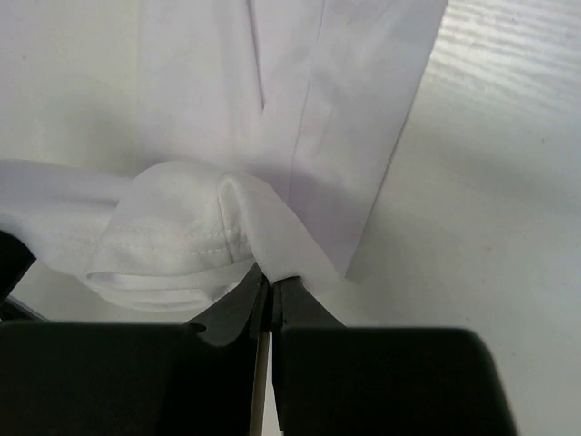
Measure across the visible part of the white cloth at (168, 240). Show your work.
Real span: about 6.8 cm
Endpoints: (168, 309), (169, 163)
Span in pixels = sqrt((169 - 168)^2 + (309 - 163)^2) = 146 px
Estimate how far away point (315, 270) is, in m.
0.14
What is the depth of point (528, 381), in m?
0.23
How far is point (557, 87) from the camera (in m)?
0.18
